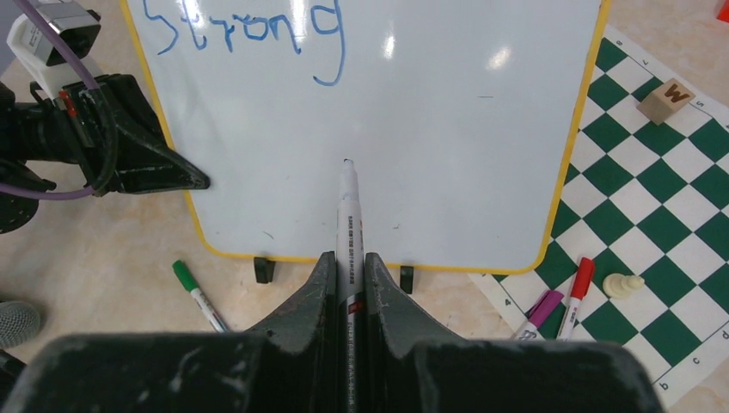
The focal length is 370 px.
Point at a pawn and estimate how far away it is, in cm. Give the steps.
Pixel: (621, 285)
Endpoints: (602, 286), (643, 286)
Apparent size = 643 − 602 = 41 px
Physical size ≈ 3.5 cm
Distance = focal length × physical size / apparent size = 370 × 3.5 / 41 = 31.6 cm
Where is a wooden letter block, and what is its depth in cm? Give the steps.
Pixel: (667, 99)
Endpoints: (656, 89), (675, 113)
Apparent size = √((675 − 656)² + (113 − 89)²) = 31 px
Physical size ≈ 3.2 cm
Distance = focal length × physical size / apparent size = 370 × 3.2 / 31 = 38.2 cm
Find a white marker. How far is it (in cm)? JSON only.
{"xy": [350, 226], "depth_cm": 13.7}
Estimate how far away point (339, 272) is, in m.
0.116
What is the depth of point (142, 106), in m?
0.347
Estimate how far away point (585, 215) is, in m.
0.382
